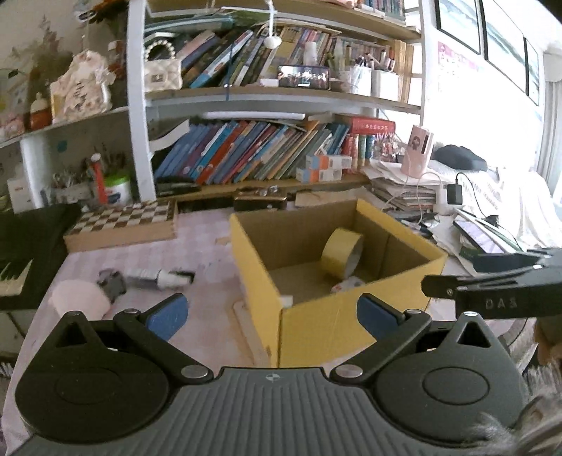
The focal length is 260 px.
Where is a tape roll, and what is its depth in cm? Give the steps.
Position in the image: (344, 246)
Edges: (334, 276), (350, 230)
Apparent span = √((350 - 334)² + (276 - 230)²) = 49 px
Actual span ≈ 7.7 cm
Distance = focal length · actual span / apparent span = 260 · 7.7 / 49 = 40.9 cm
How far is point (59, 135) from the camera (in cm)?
68.2
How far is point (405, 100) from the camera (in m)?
0.783
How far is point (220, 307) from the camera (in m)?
0.375
